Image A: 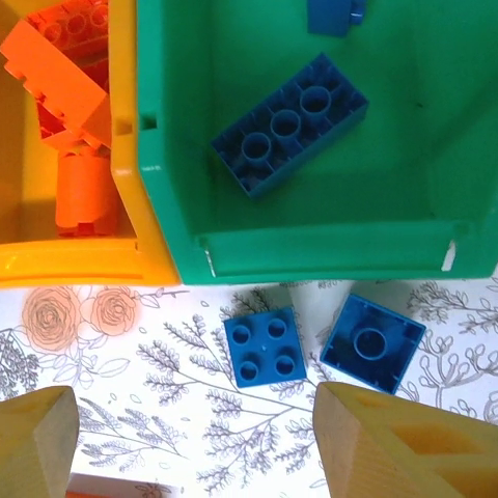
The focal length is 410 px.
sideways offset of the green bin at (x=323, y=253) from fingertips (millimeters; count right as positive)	51
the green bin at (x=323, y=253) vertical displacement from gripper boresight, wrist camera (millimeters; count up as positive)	3
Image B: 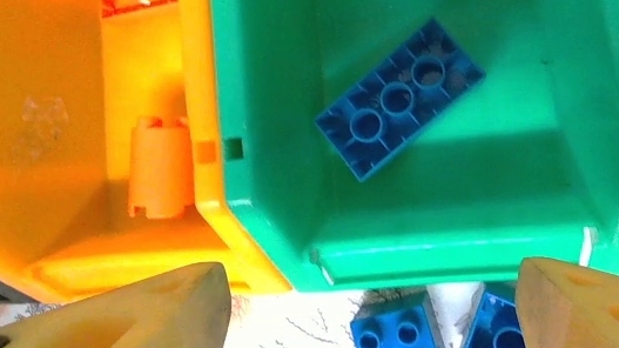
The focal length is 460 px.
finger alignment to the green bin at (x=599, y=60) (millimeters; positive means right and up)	[63, 30]
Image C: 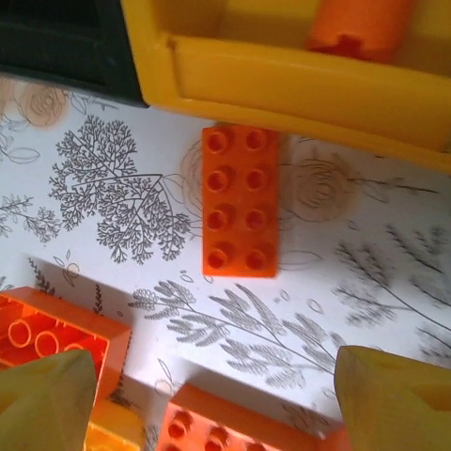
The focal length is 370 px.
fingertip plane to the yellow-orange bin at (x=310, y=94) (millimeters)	51
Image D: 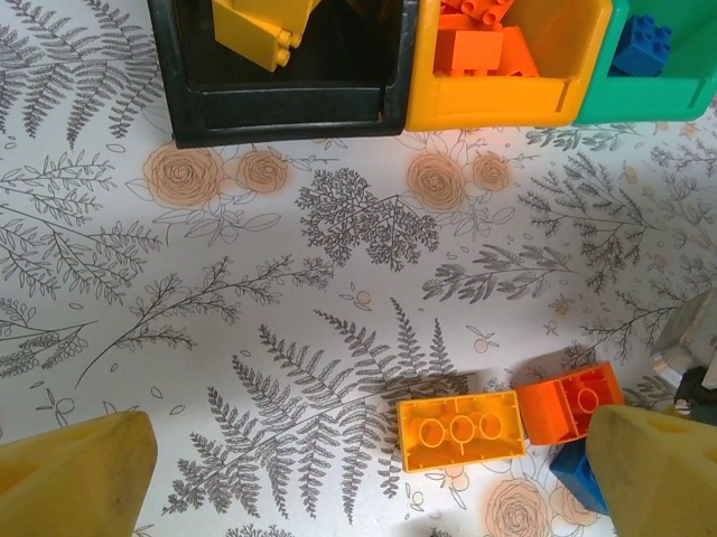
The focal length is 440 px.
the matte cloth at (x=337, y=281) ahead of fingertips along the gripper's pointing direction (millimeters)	142
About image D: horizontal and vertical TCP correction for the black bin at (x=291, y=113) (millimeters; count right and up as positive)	[-38, 47]
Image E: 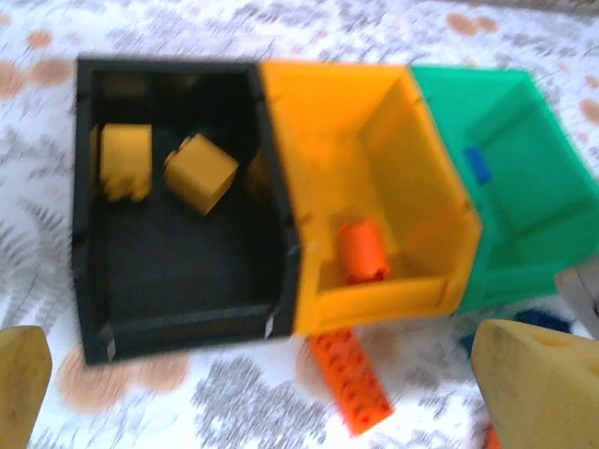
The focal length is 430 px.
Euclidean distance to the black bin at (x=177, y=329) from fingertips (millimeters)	157
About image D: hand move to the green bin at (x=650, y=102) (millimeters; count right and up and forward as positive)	[193, 46, 246]
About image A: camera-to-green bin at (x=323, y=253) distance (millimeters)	159
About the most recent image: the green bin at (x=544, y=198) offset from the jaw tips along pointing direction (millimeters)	237
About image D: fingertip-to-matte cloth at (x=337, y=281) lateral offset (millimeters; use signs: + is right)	-16
